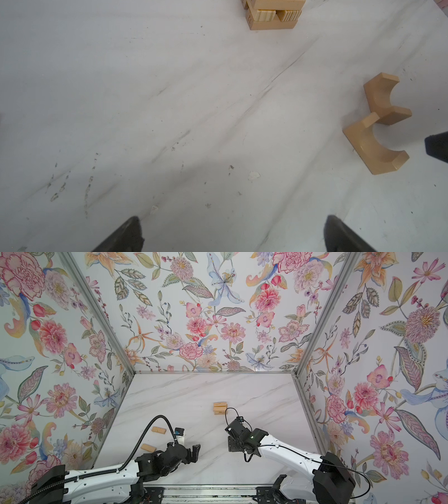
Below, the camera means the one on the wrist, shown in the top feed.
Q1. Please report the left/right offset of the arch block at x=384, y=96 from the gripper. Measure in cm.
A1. 21.7 to the right

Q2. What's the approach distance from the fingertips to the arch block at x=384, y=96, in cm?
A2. 18.8

